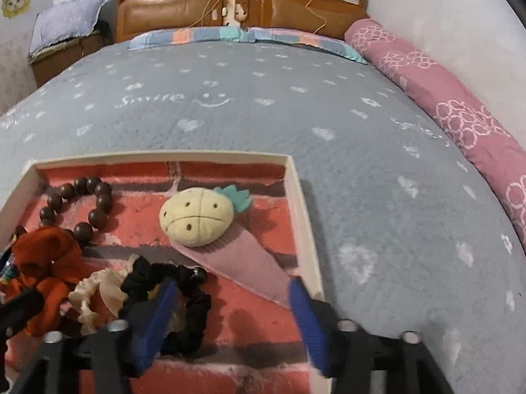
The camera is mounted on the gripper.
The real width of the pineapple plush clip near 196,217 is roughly 2.3 inches.
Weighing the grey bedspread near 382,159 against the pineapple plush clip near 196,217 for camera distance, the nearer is the pineapple plush clip.
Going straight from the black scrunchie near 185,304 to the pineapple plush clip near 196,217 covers 2.4 inches.
